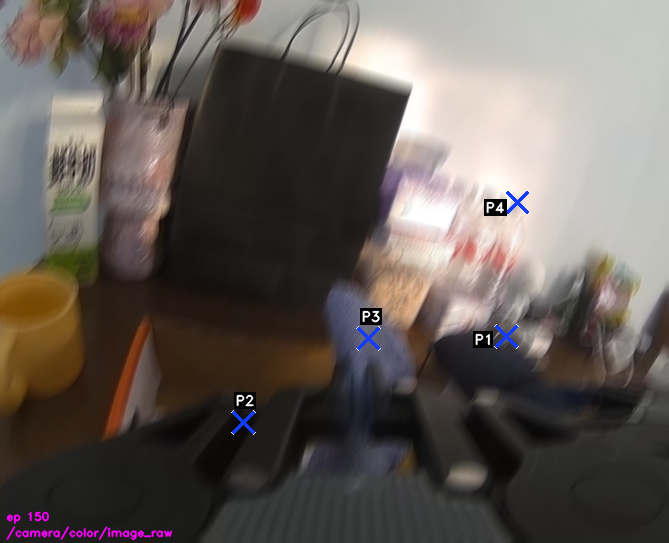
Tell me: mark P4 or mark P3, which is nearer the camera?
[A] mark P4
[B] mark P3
B
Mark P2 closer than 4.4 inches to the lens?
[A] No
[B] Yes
B
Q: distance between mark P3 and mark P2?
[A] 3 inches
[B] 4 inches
A
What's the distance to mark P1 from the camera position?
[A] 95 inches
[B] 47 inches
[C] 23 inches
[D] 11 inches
C
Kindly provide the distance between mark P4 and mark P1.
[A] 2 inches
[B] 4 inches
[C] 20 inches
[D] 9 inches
D
